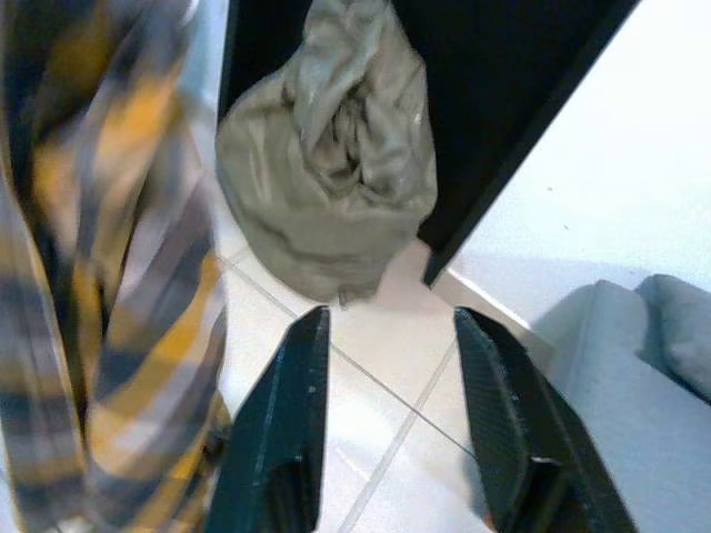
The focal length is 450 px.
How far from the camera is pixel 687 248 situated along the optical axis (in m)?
0.853

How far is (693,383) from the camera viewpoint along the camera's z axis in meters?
0.729

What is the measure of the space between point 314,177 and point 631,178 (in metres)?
0.610

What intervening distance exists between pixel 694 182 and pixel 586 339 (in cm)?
34.0

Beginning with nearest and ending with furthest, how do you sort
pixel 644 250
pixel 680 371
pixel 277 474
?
pixel 277 474 < pixel 680 371 < pixel 644 250

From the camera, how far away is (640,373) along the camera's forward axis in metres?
0.744

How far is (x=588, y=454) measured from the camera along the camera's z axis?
0.068m

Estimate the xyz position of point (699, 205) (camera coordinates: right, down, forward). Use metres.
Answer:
(0.627, -0.094, 0.813)

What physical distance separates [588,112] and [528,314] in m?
0.490

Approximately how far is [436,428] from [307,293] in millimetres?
413

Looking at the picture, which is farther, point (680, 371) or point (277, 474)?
point (680, 371)

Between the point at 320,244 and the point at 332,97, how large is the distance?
0.296 meters

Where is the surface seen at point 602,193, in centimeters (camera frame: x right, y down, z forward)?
(49.0, -12.7, 88.5)

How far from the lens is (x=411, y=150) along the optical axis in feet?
2.912

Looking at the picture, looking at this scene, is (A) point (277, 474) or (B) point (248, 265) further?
(B) point (248, 265)

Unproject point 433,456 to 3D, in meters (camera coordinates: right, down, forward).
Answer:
(0.161, 0.409, 0.917)

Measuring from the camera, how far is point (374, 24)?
0.891 metres

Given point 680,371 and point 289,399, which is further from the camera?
point 680,371

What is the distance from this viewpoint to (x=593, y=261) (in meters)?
0.954

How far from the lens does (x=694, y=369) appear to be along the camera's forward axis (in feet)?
2.296

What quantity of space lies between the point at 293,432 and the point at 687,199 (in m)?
0.978

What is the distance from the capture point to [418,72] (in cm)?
94.0

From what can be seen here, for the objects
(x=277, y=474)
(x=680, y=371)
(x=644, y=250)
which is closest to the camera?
(x=277, y=474)
